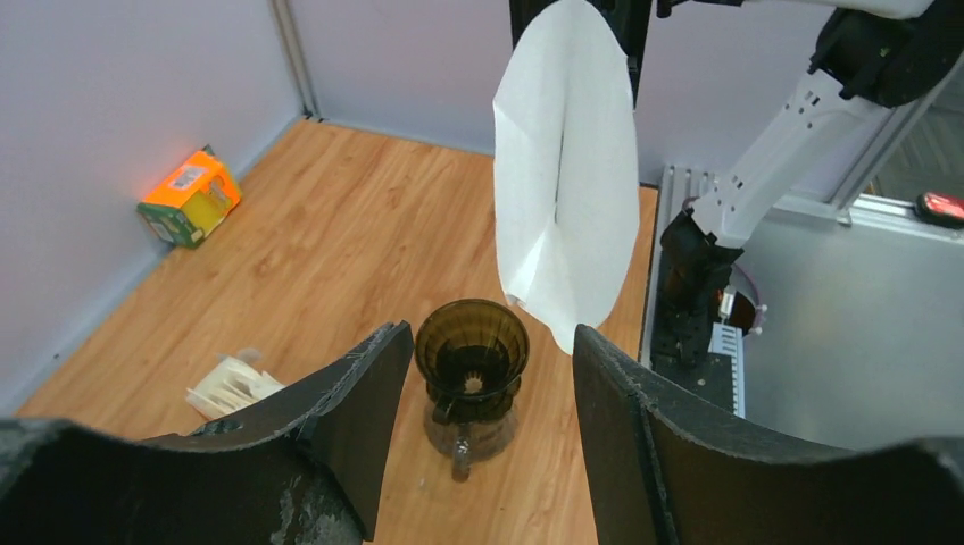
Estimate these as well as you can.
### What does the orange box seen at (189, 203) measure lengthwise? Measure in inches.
5.6 in

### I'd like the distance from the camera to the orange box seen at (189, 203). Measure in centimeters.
71.8 cm

